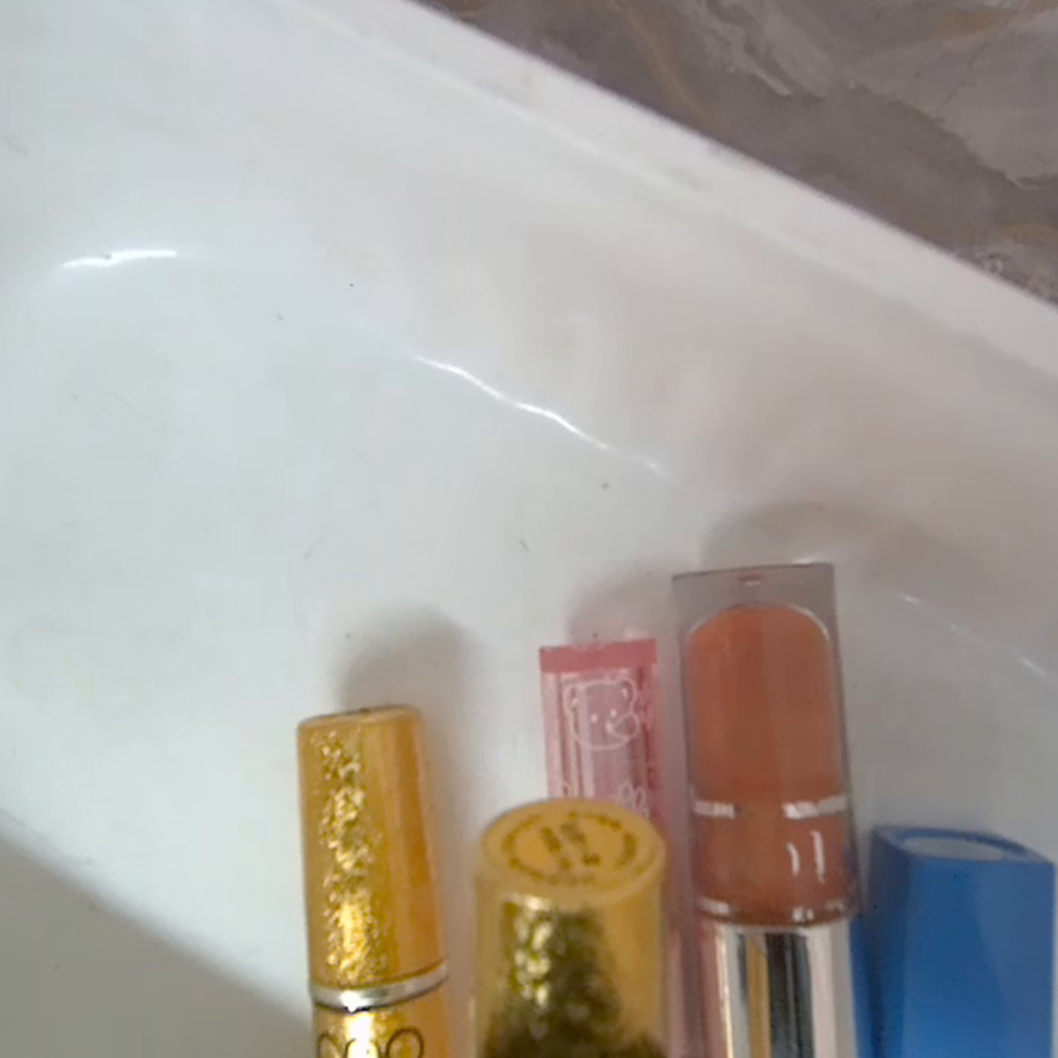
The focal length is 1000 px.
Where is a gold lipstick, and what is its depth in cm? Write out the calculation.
Pixel: (365, 777)
Edges: (311, 994), (441, 985)
Span in the image = √((441 - 311)² + (994 - 985)²) = 130 px
Physical span ≈ 1.7 cm
Distance = focal length × physical span / span in the image = 1000 × 1.7 / 130 = 13.1 cm
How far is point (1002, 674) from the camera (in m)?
0.15
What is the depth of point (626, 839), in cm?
8.9
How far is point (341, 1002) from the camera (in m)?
0.13
